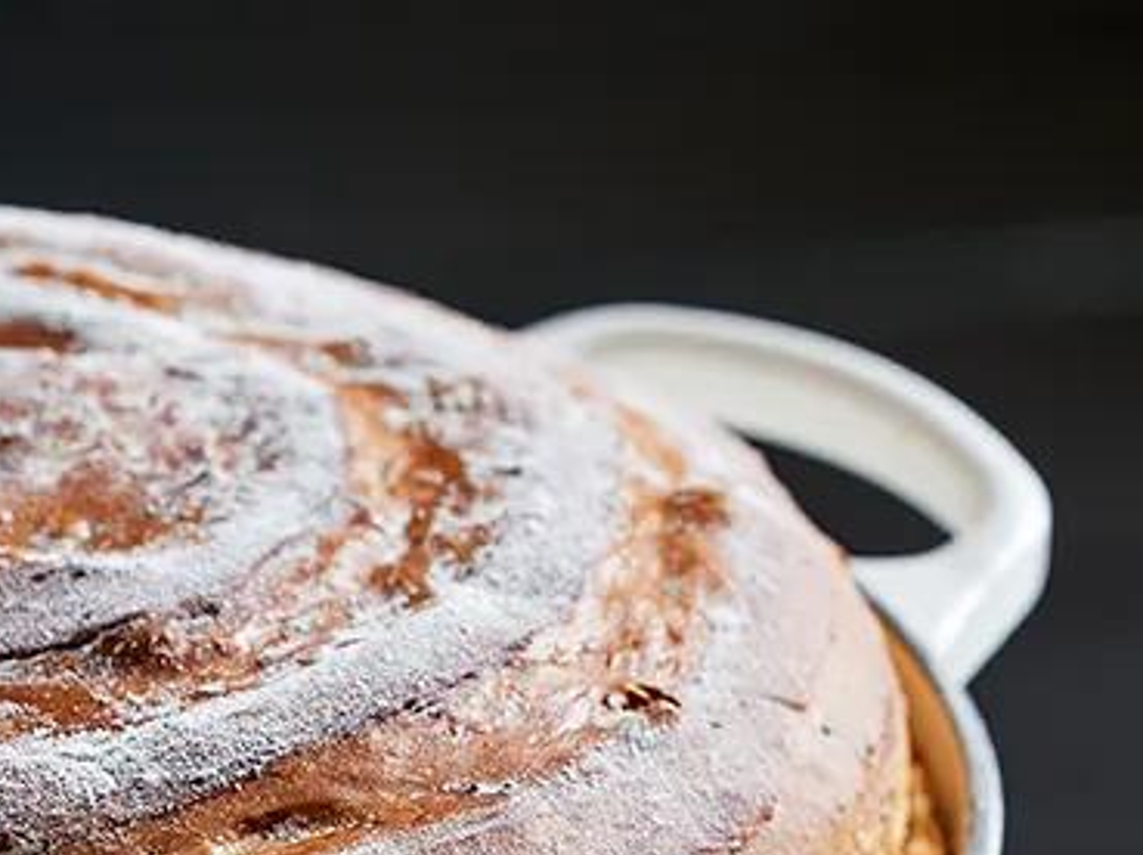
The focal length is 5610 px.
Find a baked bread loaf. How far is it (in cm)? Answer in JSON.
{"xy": [23, 751], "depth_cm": 65.4}
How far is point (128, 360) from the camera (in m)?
0.73
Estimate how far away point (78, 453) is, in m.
0.70
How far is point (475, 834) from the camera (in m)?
0.65
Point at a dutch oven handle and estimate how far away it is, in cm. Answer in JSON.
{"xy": [859, 444], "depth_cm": 79.7}
